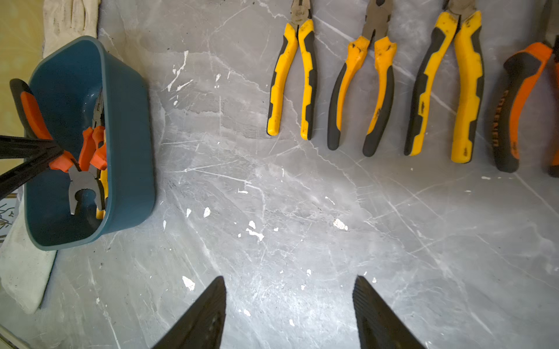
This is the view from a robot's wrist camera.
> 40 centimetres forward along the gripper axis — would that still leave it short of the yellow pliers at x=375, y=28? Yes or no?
no
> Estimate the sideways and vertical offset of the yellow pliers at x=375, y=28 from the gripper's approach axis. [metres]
right 0.088 metres, up 0.123 metres
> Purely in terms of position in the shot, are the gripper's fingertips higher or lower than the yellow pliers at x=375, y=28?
lower
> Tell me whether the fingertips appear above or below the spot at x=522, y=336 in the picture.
above
